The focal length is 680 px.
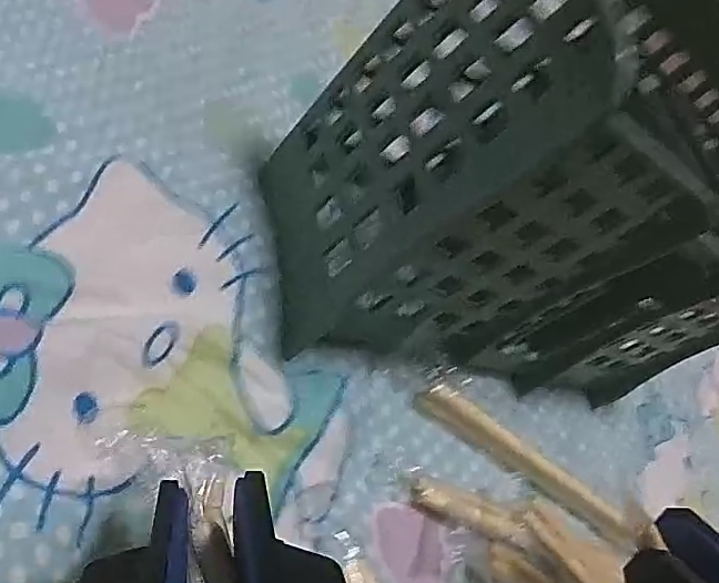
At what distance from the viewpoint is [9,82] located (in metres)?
0.164

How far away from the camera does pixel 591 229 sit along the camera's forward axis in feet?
0.530

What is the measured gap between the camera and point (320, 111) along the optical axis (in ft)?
0.644

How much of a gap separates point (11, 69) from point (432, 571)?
0.607ft

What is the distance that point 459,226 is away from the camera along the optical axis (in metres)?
0.152

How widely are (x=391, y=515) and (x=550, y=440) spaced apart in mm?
96

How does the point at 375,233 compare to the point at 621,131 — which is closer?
the point at 621,131

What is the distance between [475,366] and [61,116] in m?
0.155

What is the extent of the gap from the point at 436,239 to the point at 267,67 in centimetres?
12.3

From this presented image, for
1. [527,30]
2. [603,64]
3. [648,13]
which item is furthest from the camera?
[648,13]

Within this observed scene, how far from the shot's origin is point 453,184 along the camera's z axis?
14.9cm

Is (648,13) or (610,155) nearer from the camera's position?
(610,155)

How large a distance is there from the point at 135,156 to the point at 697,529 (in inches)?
7.58

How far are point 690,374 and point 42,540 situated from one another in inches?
15.04

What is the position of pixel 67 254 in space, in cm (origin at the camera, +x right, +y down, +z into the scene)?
(-6.8, -1.0, 15.1)

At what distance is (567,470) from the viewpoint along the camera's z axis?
0.826 feet

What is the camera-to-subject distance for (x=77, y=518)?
12.4 centimetres

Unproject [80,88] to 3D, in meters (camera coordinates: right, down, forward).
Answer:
(-0.077, -0.060, 0.179)

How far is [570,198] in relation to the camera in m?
0.148

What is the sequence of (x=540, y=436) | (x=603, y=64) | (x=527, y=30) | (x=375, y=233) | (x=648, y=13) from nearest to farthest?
(x=603, y=64)
(x=527, y=30)
(x=375, y=233)
(x=648, y=13)
(x=540, y=436)

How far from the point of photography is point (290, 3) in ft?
0.912

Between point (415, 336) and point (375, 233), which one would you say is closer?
point (375, 233)

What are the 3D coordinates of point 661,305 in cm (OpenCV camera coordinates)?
(10.2, 0.3, 21.2)
